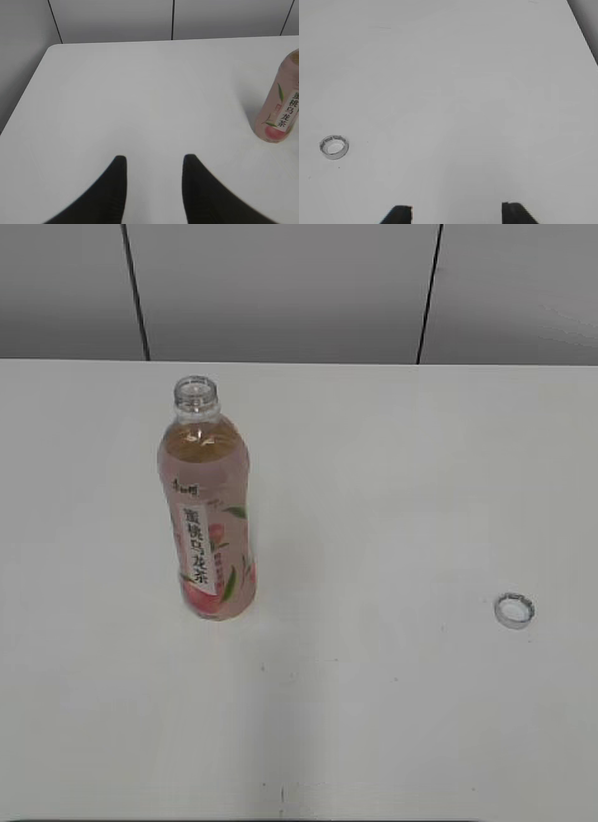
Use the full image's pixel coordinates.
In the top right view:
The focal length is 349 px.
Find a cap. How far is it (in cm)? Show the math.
Location: (334, 147)
Endpoints: (319, 147), (348, 147)
Apparent span = 348 - 319 = 29 px
True span ≈ 3.4 cm
Distance from the camera = focal length × true span / apparent span = 349 × 3.4 / 29 = 40.9 cm
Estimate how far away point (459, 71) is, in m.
0.51
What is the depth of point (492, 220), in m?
0.37
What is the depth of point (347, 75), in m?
0.50
